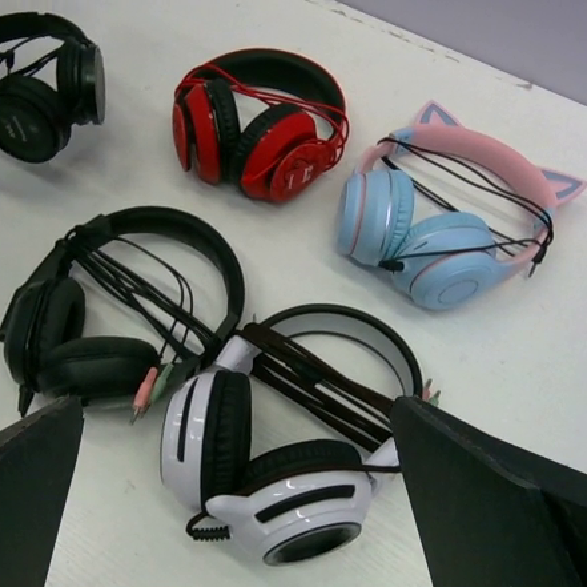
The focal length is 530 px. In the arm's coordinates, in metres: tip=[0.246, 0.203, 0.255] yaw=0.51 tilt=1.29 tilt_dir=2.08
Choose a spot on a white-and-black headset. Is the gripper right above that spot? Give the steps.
White-and-black headset: at (290, 505)
Spot straight below the gripper: (246, 494)
Gap right in the image ≈ 0.026 m
Gap up in the image ≈ -0.007 m
Image right, in the arm's axes = (cos(yaw), sin(yaw)) = (cos(0.51), sin(0.51)) = (0.873, 0.488)
Image up, in the arm's axes = (-sin(yaw), cos(yaw)) = (-0.488, 0.873)
Move = gap right × image right + gap up × image up = 0.026 × (0.873, 0.488) + (-0.007) × (-0.488, 0.873) = (0.026, 0.007) m
New position = tip + move = (0.246, 0.203) + (0.026, 0.007) = (0.272, 0.210) m
Distance to move = √(0.026² + 0.007²) = 0.027 m
Lined up (within 0.02 m)? 0.027 ≥ 0.02, so no
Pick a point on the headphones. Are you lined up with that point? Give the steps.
Headphones: at (272, 159)
Spot straight below the gripper: (246, 494)
Gap right in the image ≈ 0.026 m
Gap up in the image ≈ 0.274 m
Image right, in the arm's axes = (cos(yaw), sin(yaw)) = (cos(0.51), sin(0.51)) = (0.873, 0.488)
Image up, in the arm's axes = (-sin(yaw), cos(yaw)) = (-0.488, 0.873)
Move = gap right × image right + gap up × image up = 0.026 × (0.873, 0.488) + 0.274 × (-0.488, 0.873) = (-0.111, 0.252) m
New position = tip + move = (0.246, 0.203) + (-0.111, 0.252) = (0.135, 0.455) m
Distance to move = √((-0.111)² + 0.252²) = 0.275 m
Lined up (within 0.02 m)? 0.275 ≥ 0.02, so no
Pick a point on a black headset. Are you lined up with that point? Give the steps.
Black headset: at (56, 362)
Spot straight below the gripper: (246, 494)
Gap right in the image ≈ -0.131 m
Gap up in the image ≈ 0.093 m
Image right, in the arm's axes = (cos(yaw), sin(yaw)) = (cos(0.51), sin(0.51)) = (0.873, 0.488)
Image up, in the arm's axes = (-sin(yaw), cos(yaw)) = (-0.488, 0.873)
Move = gap right × image right + gap up × image up = -0.131 × (0.873, 0.488) + 0.093 × (-0.488, 0.873) = (-0.160, 0.017) m
New position = tip + move = (0.246, 0.203) + (-0.160, 0.017) = (0.086, 0.220) m
Distance to move = √((-0.160)² + 0.017²) = 0.161 m
Lined up (within 0.02 m)? 0.161 ≥ 0.02, so no
